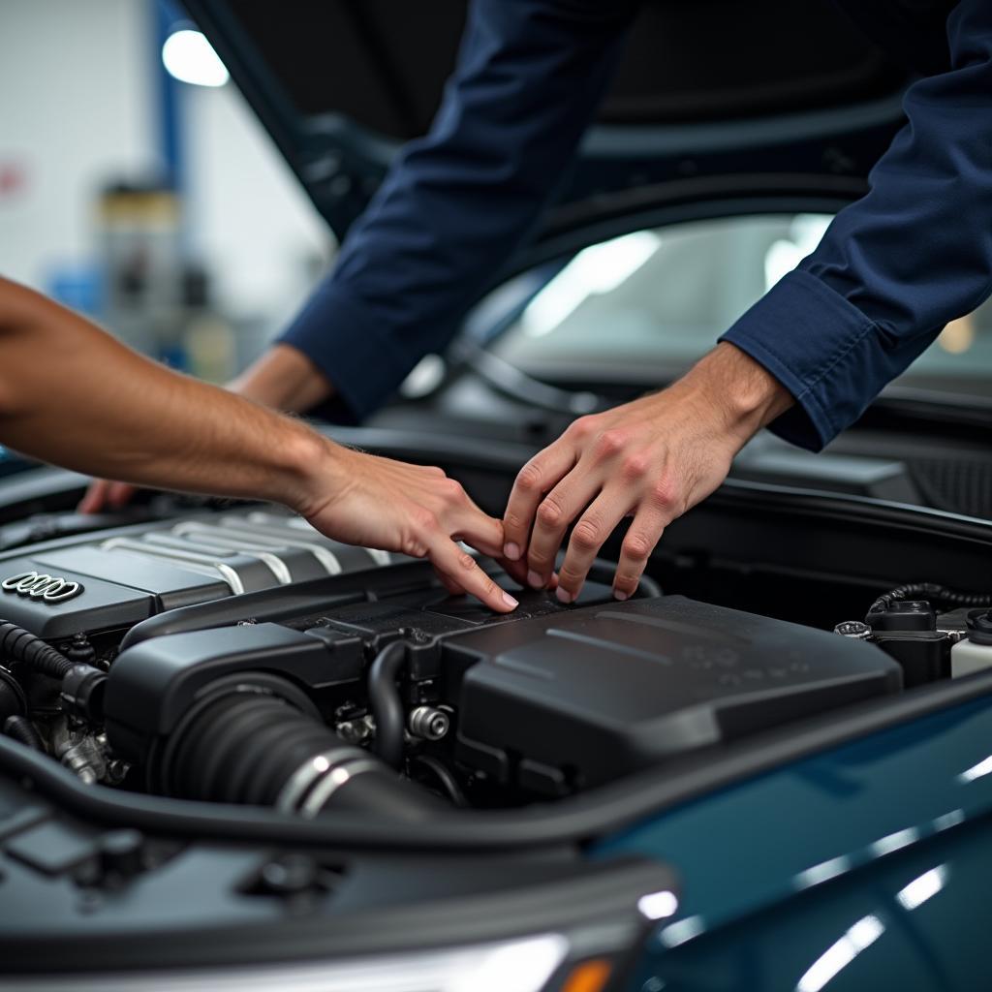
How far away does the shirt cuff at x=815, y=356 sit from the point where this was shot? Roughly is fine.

About 158 centimeters from the camera.

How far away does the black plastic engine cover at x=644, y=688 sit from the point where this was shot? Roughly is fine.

About 132 centimeters from the camera.

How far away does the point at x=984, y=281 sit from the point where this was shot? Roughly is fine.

About 160 centimeters from the camera.

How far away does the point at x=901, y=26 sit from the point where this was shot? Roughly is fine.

About 177 centimeters from the camera.

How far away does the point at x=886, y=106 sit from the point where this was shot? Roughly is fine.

About 201 centimeters from the camera.

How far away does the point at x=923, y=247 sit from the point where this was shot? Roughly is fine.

About 158 centimeters from the camera.

